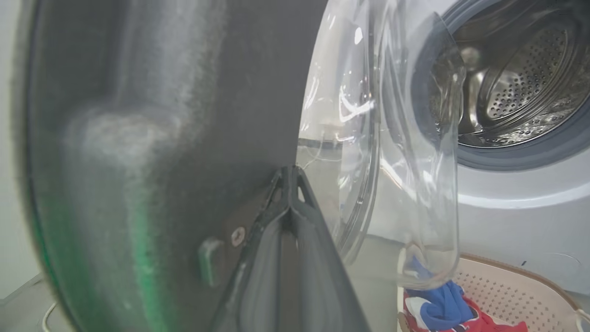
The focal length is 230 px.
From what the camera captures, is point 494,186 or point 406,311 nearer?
point 406,311

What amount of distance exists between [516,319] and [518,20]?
2.411 ft

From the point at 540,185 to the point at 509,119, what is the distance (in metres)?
0.36

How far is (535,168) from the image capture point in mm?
414

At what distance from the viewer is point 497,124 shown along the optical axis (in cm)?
70.6

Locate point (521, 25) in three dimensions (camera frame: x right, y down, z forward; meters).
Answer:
(0.617, -0.364, 0.570)

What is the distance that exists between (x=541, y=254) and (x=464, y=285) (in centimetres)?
18.3

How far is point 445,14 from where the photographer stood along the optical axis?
369 mm

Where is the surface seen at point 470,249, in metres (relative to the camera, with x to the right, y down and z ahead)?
(0.430, 0.220, 0.534)

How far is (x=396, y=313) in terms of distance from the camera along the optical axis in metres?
0.39

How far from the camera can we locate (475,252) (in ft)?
1.75

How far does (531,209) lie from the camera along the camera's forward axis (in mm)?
433

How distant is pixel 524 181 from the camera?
43.2cm

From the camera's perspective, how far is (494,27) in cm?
59.7

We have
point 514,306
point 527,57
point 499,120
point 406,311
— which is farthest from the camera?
point 499,120

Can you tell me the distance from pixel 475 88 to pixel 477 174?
0.39 m

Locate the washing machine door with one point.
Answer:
(419,160)

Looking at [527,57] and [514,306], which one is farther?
[527,57]
